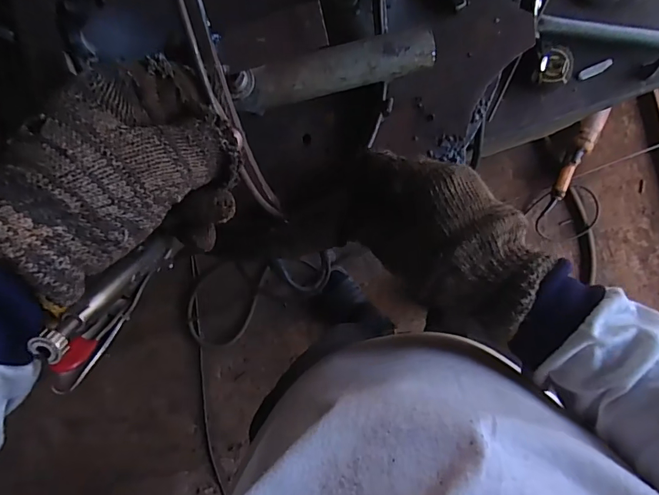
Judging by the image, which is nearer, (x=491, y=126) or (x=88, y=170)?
(x=88, y=170)

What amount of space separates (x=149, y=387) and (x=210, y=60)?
1.271 meters

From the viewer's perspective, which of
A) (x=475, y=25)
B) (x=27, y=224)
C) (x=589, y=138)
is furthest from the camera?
(x=589, y=138)

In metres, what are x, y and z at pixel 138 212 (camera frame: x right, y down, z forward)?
(-0.093, -0.017, 0.219)

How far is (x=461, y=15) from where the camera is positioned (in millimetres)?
374

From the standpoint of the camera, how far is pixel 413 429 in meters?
0.226

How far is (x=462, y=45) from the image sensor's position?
1.229ft

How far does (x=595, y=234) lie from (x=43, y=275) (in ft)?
4.224

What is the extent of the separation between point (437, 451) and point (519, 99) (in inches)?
23.27

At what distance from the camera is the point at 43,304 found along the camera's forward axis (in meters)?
0.213

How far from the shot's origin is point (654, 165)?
1.158m

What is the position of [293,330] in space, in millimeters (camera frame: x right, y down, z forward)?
(-102, 234, 1271)

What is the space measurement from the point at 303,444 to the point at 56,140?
18.7 centimetres

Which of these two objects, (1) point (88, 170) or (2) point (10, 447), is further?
(2) point (10, 447)

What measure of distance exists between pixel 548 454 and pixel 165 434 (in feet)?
4.397

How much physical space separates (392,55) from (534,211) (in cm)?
98.7

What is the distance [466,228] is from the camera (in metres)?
0.281

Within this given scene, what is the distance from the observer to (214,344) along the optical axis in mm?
1276

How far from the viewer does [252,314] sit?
4.099 ft

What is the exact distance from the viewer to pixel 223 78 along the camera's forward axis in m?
0.285

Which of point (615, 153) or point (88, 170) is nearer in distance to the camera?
point (88, 170)

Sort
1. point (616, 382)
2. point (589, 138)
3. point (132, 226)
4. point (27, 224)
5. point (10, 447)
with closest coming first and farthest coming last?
point (27, 224), point (132, 226), point (616, 382), point (589, 138), point (10, 447)

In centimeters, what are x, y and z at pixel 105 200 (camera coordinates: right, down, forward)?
(-10.3, -2.2, 20.8)
